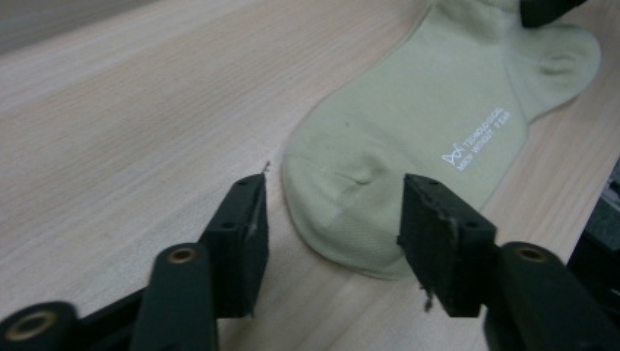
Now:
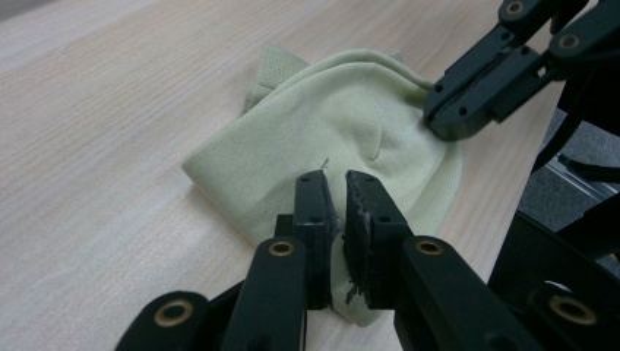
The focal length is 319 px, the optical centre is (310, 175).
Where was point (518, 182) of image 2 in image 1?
[600, 174]
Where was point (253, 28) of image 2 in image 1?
[363, 16]
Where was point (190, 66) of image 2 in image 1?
[314, 43]
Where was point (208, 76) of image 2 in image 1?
[328, 53]
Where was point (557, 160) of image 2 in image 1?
[608, 186]
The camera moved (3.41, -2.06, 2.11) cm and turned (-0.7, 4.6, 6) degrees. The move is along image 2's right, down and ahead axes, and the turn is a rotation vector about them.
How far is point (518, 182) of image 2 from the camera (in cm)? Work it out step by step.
Same point in image 1: (600, 174)
Lens distortion: small
Corrected for the turn = (600, 174) rotated by (0.7, -4.6, -6) degrees = (555, 143)
Parallax in y = 143 - 182 = -39 px
Pixels from centre = 143 - 175 = -32 px
Depth = (focal length * move down - pixels from centre * move ahead) / parallax = (319 * (-2.06) - (-32) * 2.11) / (-39) = (-657.14 - (-67.52)) / (-39) = -589.62 / (-39) = 15.1 cm
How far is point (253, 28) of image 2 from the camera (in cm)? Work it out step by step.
Same point in image 1: (363, 16)
Lens distortion: small
Corrected for the turn = (363, 16) rotated by (0.7, -4.6, -6) degrees = (320, 9)
Parallax in x = 320 - 253 = 67 px
Pixels from centre = 320 - 310 = 10 px
Depth = (focal length * move right - pixels from centre * move ahead) / parallax = (319 * 3.41 - 10 * 2.11) / 67 = (1087.79 - 21.1) / 67 = 1066.69 / 67 = 15.9 cm
